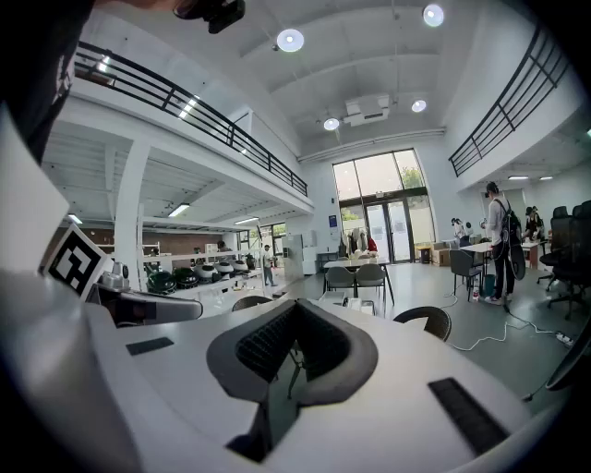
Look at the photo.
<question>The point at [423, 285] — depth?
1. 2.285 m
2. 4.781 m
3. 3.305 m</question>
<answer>1.</answer>
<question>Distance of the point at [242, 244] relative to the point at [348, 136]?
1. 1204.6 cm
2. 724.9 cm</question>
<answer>2.</answer>
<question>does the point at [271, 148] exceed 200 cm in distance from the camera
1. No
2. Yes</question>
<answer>2.</answer>
